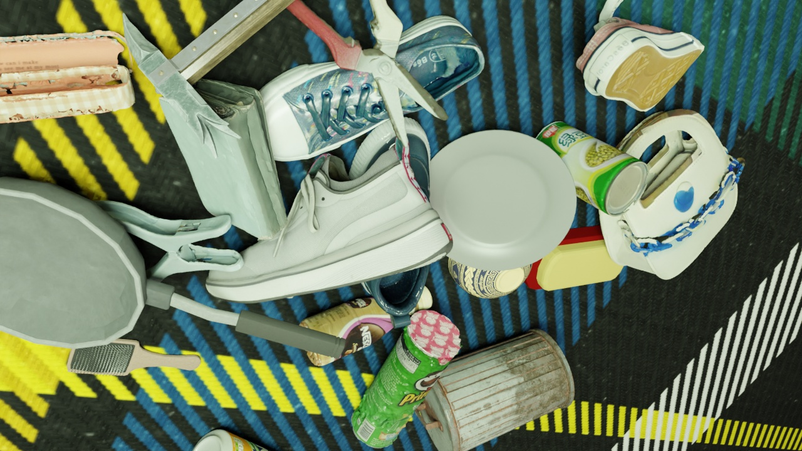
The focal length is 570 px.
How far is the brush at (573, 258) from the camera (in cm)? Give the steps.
Opposite edges: (525, 283), (622, 266)
True size across the view ≈ 13.8 cm
Size in pixels = √((622 − 525)² + (283 − 266)²) = 98 px
Depth = focal length × true size ÷ size in pixels = 570 × 13.8 ÷ 98 = 80.3 cm
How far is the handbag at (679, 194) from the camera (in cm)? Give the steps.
Opposite edges: (697, 112), (645, 271)
True size across the view ≈ 21.5 cm
Size in pixels = √((697 − 645)² + (271 − 112)²) = 167 px
Depth = focal length × true size ÷ size in pixels = 570 × 21.5 ÷ 167 = 73.4 cm
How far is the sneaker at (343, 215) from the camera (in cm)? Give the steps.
Opposite edges: (206, 288), (446, 228)
True size across the view ≈ 24.2 cm
Size in pixels = √((446 − 206)² + (288 − 228)²) = 247 px
Depth = focal length × true size ÷ size in pixels = 570 × 24.2 ÷ 247 = 55.8 cm
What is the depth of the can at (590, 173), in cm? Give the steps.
Opposite edges: (536, 137), (643, 190)
True size across the view ≈ 13.5 cm
Size in pixels = √((643 − 536)² + (190 − 137)²) = 119 px
Depth = focal length × true size ÷ size in pixels = 570 × 13.5 ÷ 119 = 64.7 cm
